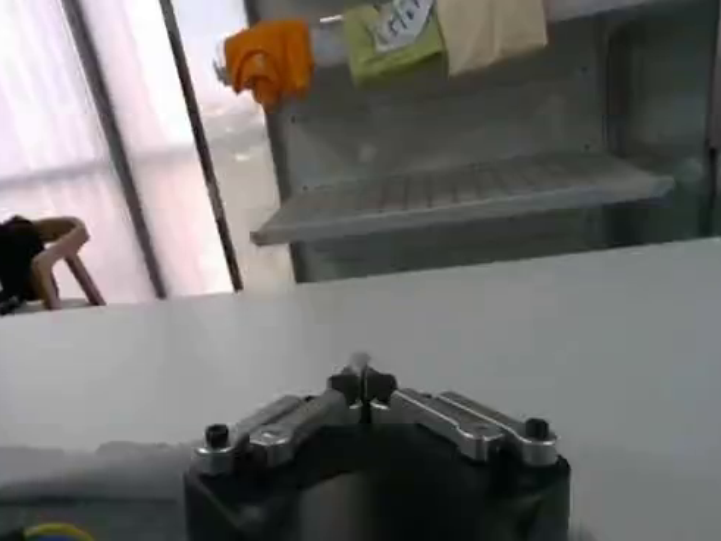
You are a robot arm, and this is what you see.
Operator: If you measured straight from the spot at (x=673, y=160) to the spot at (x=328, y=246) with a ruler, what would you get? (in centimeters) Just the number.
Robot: 90
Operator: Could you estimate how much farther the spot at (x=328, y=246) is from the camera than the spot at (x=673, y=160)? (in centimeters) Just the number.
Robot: 42
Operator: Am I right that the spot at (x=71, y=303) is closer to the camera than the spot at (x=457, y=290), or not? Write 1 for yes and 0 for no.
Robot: 0
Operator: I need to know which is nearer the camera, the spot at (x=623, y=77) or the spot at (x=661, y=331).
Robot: spot at (x=661, y=331)
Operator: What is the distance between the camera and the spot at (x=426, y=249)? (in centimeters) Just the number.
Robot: 145
